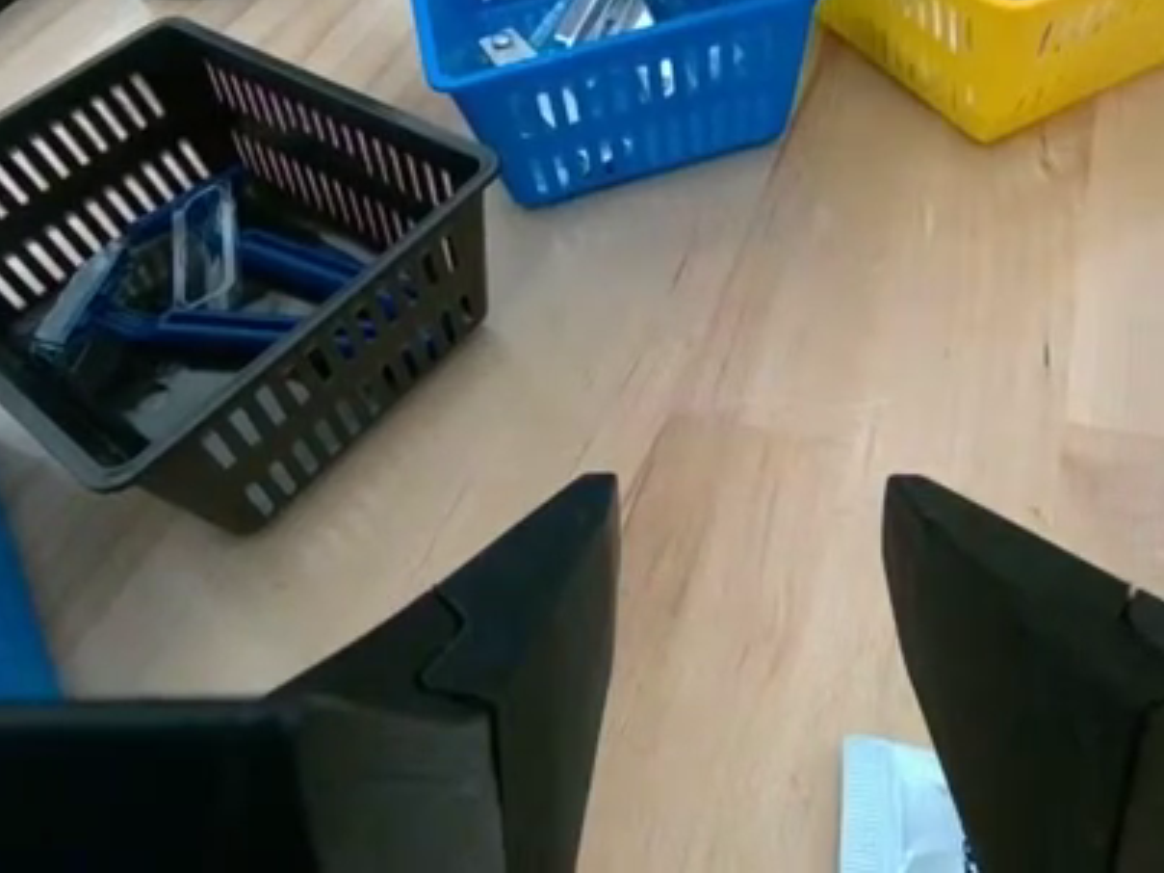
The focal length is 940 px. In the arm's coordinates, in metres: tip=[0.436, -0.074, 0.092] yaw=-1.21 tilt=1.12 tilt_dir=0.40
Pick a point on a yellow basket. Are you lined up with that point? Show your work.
Yellow basket: pixel (1099, 7)
Going straight down, the gripper lands at: (765, 804)
Error right in the picture ~ 0.106 m
Error up in the picture ~ 0.188 m
Picture right, in the arm's axes = (cos(yaw), sin(yaw)) = (cos(-1.21), sin(-1.21)) = (0.353, -0.936)
Picture up, in the arm's axes = (-sin(yaw), cos(yaw)) = (0.936, 0.353)
Move = error right * picture right + error up * picture up = 0.106 * (0.353, -0.936) + 0.188 * (0.936, 0.353) = (0.213, -0.033) m
Target = tip + move = (0.436, -0.074) + (0.213, -0.033) = (0.649, -0.107) m
Distance to move = sqrt(0.213**2 + (-0.033)**2) = 0.216 m
Lined up (within 0.02 m)? 0.216 >= 0.02, so no
